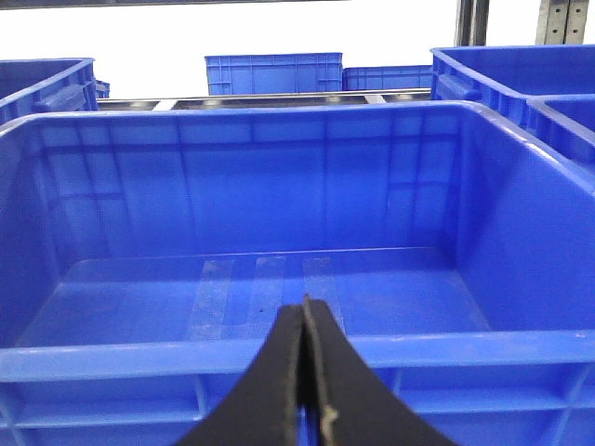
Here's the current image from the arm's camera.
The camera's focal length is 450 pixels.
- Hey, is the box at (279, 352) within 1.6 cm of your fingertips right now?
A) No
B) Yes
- A)
